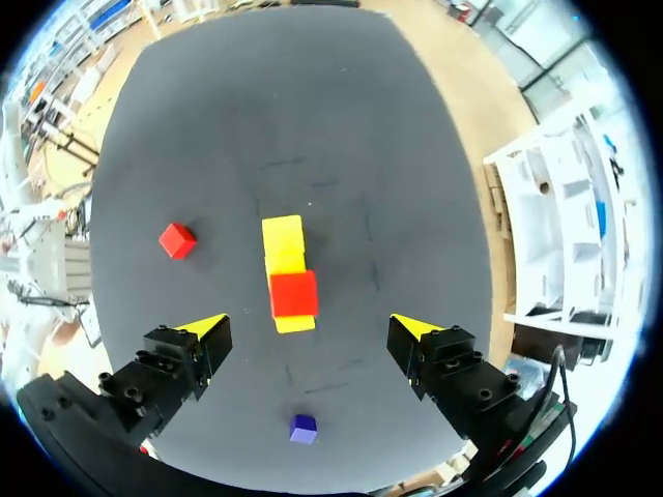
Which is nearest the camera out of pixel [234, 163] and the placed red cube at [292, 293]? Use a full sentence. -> Comparing pixel [234, 163] and the placed red cube at [292, 293], the smaller distance from the camera belongs to the placed red cube at [292, 293].
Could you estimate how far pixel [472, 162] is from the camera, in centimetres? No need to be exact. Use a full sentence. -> The estimated depth of pixel [472, 162] from the camera is 113 cm.
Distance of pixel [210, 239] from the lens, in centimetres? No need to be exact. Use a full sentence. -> Measured from the camera, pixel [210, 239] is 25 cm away.
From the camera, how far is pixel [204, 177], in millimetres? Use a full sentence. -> In camera coordinates, pixel [204, 177] has a depth of 255 mm.
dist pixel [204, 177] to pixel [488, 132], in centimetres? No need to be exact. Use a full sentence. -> The segment joining pixel [204, 177] and pixel [488, 132] has a length of 193 cm.
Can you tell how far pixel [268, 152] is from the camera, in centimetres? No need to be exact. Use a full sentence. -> Seen from the camera, pixel [268, 152] lies at a depth of 26 cm.
